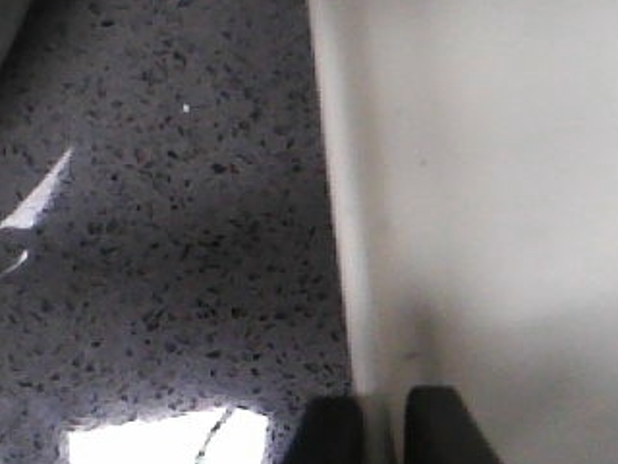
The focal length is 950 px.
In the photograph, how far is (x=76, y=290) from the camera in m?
0.218

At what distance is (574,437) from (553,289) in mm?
21

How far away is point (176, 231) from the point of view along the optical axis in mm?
223

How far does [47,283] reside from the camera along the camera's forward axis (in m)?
0.218

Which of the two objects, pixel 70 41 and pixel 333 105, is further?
pixel 70 41

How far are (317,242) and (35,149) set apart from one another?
0.222 ft

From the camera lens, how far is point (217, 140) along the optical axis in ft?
0.733

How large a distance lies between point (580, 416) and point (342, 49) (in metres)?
0.069

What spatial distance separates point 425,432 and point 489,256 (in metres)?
0.032

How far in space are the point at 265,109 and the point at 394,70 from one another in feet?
0.267

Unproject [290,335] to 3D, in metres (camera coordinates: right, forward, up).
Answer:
(-0.004, 0.220, -0.023)

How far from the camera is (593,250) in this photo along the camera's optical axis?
0.410ft

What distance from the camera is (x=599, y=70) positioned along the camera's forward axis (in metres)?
0.126

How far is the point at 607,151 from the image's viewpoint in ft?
0.408

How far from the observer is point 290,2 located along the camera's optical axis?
0.223 meters

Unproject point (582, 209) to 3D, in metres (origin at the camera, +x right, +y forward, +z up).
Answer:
(0.036, 0.125, 0.003)

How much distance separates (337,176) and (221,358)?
0.251ft

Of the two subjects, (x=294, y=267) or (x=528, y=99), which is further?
(x=294, y=267)

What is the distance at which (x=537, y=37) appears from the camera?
130 mm

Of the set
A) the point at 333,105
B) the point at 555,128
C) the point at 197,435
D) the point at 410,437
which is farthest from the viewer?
the point at 197,435

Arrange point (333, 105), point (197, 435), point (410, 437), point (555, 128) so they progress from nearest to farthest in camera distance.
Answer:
point (410, 437) < point (555, 128) < point (333, 105) < point (197, 435)

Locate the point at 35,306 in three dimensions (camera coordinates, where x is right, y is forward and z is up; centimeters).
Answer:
(-6.0, 21.8, -1.6)

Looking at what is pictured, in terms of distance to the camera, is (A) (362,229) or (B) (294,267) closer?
(A) (362,229)
